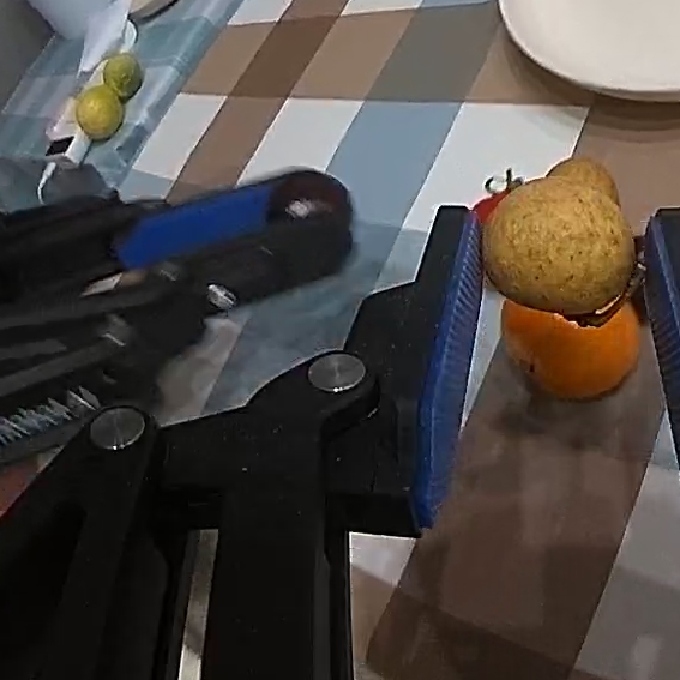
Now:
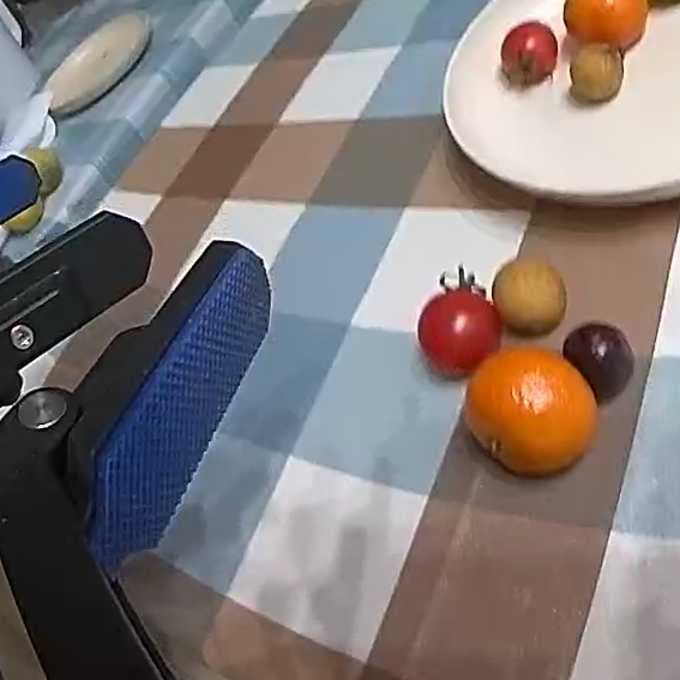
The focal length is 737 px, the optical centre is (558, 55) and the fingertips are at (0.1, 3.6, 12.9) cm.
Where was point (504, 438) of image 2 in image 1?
[538, 361]
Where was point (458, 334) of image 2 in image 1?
[502, 243]
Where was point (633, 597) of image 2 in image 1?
[666, 537]
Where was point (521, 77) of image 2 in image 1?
out of view
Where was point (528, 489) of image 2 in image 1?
[565, 415]
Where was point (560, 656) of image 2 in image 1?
[588, 595]
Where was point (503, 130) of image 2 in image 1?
[561, 19]
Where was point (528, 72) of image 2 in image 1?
out of view
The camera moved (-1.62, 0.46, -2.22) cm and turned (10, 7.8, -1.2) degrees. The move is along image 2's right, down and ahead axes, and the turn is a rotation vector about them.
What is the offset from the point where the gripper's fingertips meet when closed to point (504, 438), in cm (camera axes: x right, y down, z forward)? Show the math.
Same point in image 1: (538, 361)
Lens distortion: too large to triangulate
Depth by eye ≈ 18.8 cm
Right of the camera ≈ -1.5 cm
Down from the camera ≈ 10.8 cm
Offset = (right, down, depth) − fingertips = (-1.5, 10.8, 18.8) − (0.1, 3.6, 12.9) = (-1.6, 7.2, 5.9) cm
Between the fingers? no
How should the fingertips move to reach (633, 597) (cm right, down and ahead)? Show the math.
Same point in image 1: (666, 537)
Lens distortion: too large to triangulate
Depth by eye ≈ 16.1 cm
Right of the camera ≈ 2.1 cm
Down from the camera ≈ 14.9 cm
Offset = (right, down, depth) − fingertips = (2.1, 14.9, 16.1) − (0.1, 3.6, 12.9) = (2.0, 11.3, 3.2) cm
Between the fingers? no
